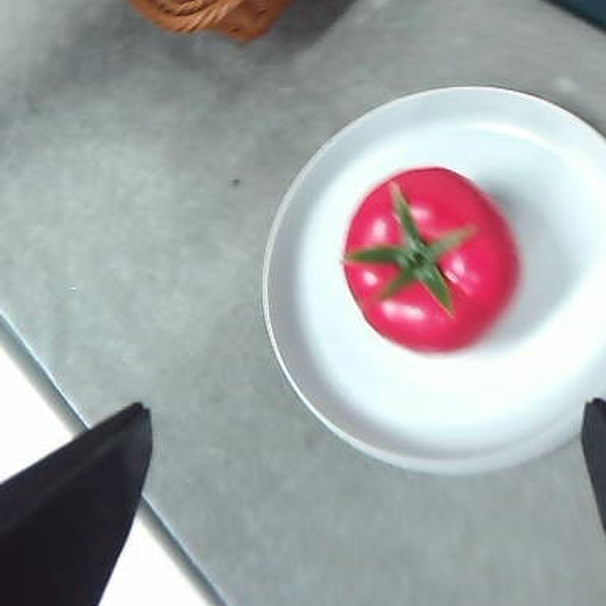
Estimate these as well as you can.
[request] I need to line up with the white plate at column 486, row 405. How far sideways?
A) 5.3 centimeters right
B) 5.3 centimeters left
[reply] A) 5.3 centimeters right
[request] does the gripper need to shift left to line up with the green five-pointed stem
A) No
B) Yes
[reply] A) No
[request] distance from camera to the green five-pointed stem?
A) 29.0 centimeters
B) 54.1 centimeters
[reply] A) 29.0 centimeters
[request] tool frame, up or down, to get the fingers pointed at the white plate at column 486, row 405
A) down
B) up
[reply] A) down
